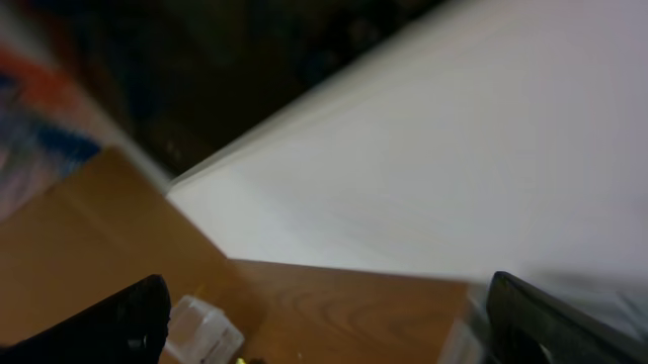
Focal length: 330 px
- Could you estimate how far the surface at (x=233, y=53) is from the camera in millimeters?
- 1444 mm
- Can you tell how far the surface at (x=247, y=73) is from the camera in millimeters?
- 1475 mm
- How far is it from the surface at (x=143, y=236) over to the surface at (x=55, y=211) in millimeters?
- 262 mm
- How far off is the surface at (x=55, y=211) from whoever took this picture in millimeters?
- 1003 mm
